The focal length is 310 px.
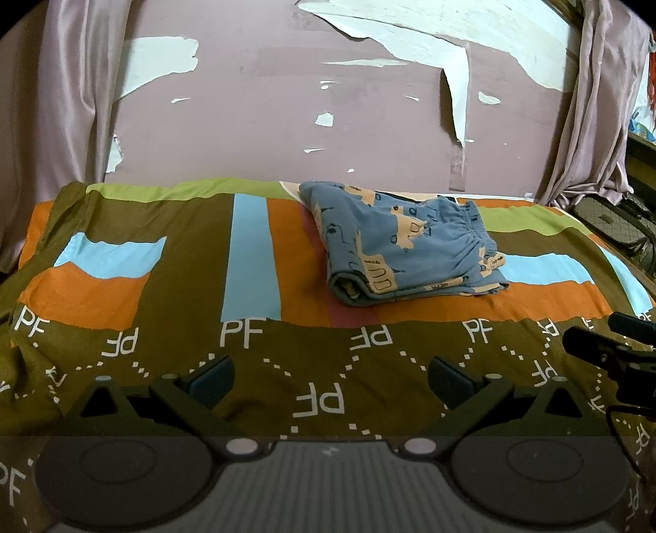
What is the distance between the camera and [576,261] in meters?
0.38

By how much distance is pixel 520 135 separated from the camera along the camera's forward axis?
526 millimetres

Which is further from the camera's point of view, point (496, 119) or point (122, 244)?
point (496, 119)

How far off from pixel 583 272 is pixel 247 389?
0.49 m

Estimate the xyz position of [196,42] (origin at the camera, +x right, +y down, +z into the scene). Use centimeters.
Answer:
(-18.5, -32.9, 28.9)

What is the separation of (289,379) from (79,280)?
0.22 meters

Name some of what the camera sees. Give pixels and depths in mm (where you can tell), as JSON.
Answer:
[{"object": "striped bedspread", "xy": [245, 254], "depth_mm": 280}, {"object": "dark bag", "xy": [615, 221]}]

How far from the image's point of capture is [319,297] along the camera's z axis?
25.1 centimetres

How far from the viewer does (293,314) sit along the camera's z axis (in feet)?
0.76

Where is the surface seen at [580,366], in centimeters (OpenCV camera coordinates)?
(23.0, 7.8, 20.3)

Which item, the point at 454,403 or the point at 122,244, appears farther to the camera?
the point at 122,244

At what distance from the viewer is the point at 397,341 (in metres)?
0.22

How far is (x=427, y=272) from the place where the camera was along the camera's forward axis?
264 mm

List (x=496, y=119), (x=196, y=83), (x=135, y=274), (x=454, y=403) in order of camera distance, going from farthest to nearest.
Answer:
(x=496, y=119), (x=196, y=83), (x=135, y=274), (x=454, y=403)

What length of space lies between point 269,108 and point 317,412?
15.66 inches

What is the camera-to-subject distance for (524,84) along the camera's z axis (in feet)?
1.48

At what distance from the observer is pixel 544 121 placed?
1.698 feet

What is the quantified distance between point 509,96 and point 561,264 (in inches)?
14.58
